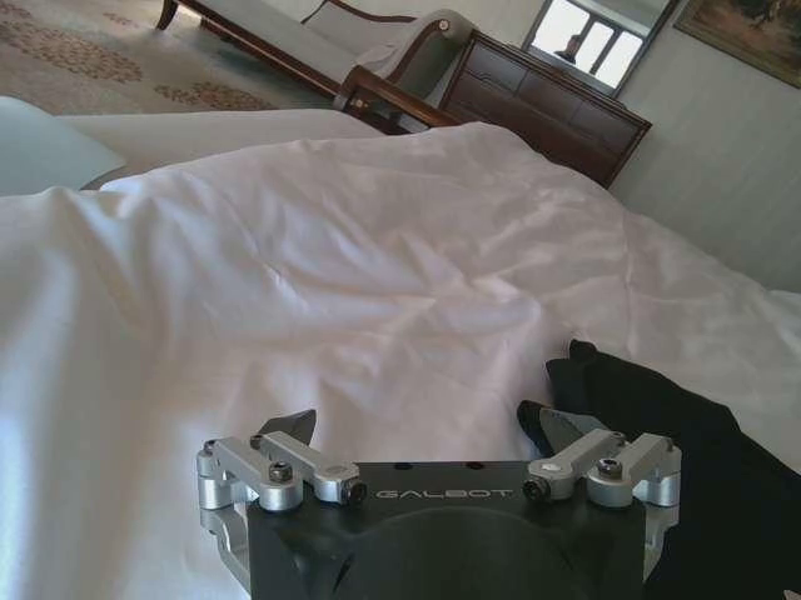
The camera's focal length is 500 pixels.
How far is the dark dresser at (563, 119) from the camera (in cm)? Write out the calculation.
True span ≈ 111.6 cm
Edges: (456, 70), (632, 150)
Apparent span = √((632 − 456)² + (150 − 70)²) = 193 px
Distance from the camera = focal length × true span ÷ apparent span = 500 × 111.6 ÷ 193 = 289.1 cm
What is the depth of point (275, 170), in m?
0.44
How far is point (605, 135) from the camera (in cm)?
276.3
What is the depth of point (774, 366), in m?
0.73
